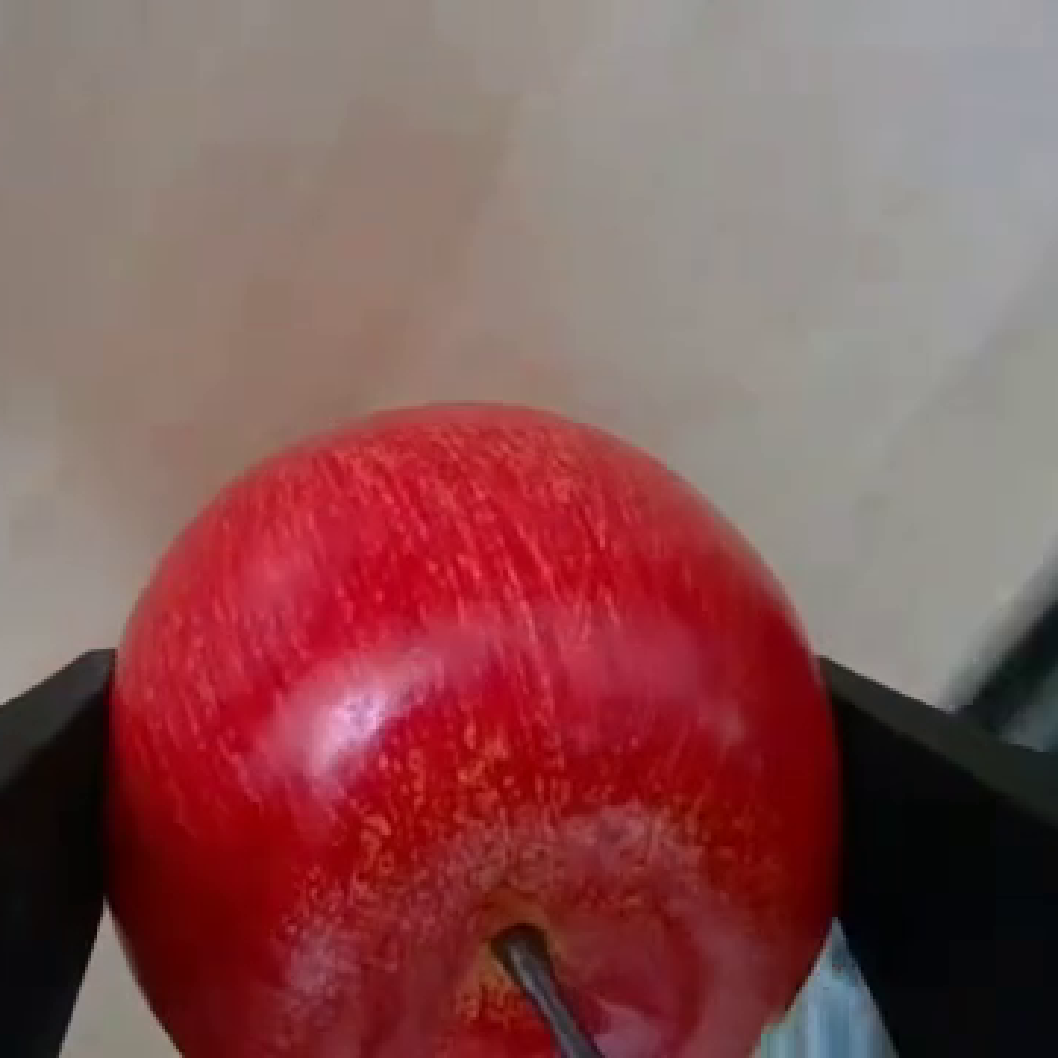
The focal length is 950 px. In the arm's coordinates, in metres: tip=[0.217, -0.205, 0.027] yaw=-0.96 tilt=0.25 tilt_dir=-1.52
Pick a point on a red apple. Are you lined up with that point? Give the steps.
Red apple: at (474, 739)
Spot straight below the gripper: (478, 702)
Error right in the image ≈ -0.010 m
Error up in the image ≈ 0.018 m (as if seen from straight overhead; perspective puts the point's pixel below the landing spot)
Image right, in the arm's axes = (cos(yaw), sin(yaw)) = (cos(-0.96), sin(-0.96)) = (0.574, -0.819)
Image up, in the arm's axes = (-sin(yaw), cos(yaw)) = (0.819, 0.574)
Move = error right · image right + error up · image up = -0.010 · (0.574, -0.819) + 0.018 · (0.819, 0.574) = (0.009, 0.019) m
Goal = tip + move = (0.217, -0.205) + (0.009, 0.019) = (0.226, -0.186) m
Length of the move = √(0.009² + 0.019²) = 0.021 m
Lined up (within 0.02 m)? 0.021 ≥ 0.02, so no
